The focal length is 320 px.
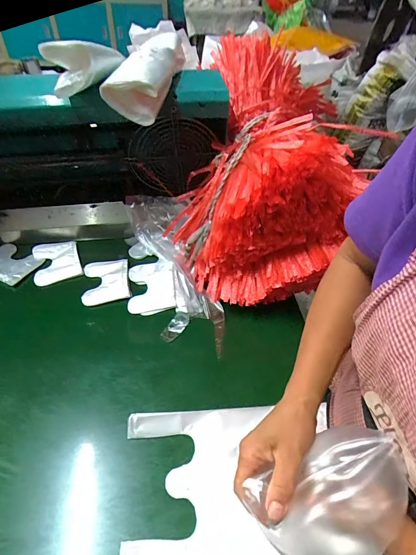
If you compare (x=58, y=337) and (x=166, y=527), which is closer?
(x=166, y=527)

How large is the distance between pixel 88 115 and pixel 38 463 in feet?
1.856

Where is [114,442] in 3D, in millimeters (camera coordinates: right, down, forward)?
(-144, 254, 496)

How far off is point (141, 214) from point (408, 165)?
1.946 ft

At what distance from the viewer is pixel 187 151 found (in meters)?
0.648

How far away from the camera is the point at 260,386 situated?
56.0cm

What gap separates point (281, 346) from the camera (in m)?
0.594

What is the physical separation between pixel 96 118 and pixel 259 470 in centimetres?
59.6

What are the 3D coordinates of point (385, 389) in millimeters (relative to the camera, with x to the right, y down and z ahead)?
(147, 93, 268)

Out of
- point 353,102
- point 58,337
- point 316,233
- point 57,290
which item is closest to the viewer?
point 316,233

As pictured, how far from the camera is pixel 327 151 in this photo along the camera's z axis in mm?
480

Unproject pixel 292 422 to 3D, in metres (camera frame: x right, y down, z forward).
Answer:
(0.084, 0.145, 0.322)

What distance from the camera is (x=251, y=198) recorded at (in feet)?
1.644

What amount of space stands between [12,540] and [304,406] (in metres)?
0.418

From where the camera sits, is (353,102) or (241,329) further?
(353,102)

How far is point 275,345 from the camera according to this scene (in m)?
0.597

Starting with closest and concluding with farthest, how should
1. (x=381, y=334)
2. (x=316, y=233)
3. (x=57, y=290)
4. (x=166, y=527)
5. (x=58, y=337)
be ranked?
(x=381, y=334)
(x=166, y=527)
(x=316, y=233)
(x=58, y=337)
(x=57, y=290)

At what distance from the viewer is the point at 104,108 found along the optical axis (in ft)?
1.868

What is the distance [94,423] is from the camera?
51.0 cm

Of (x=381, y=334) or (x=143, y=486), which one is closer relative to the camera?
(x=381, y=334)

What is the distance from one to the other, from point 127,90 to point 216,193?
8.82 inches

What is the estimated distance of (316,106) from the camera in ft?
2.610

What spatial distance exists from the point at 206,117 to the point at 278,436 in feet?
1.813
